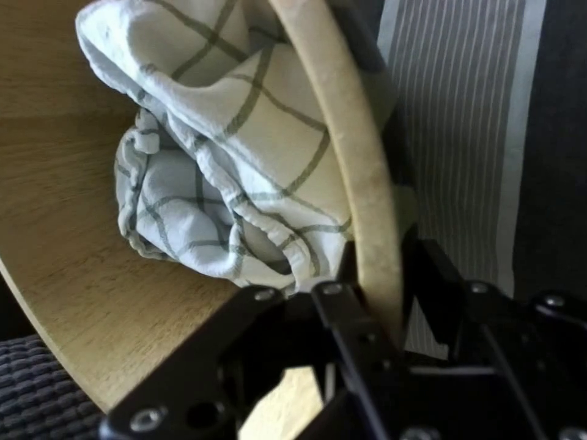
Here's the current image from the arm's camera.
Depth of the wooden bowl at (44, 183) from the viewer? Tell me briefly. The distance between the lens and the wooden bowl at (44, 183) is 29.0 cm.
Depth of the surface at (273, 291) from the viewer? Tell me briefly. The distance between the lens and the surface at (273, 291) is 12.4 cm.
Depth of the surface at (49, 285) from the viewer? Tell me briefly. The distance between the lens and the surface at (49, 285) is 27.7 cm.
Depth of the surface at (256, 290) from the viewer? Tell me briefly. The distance between the lens and the surface at (256, 290) is 12.2 cm.
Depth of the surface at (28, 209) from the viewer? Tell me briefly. The distance between the lens and the surface at (28, 209) is 28.1 cm.
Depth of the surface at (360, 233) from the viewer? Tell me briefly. The distance between the lens and the surface at (360, 233) is 12.7 cm.
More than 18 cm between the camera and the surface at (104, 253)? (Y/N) Y
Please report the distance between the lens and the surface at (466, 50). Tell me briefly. Measured from the camera, the surface at (466, 50) is 26.9 cm away.
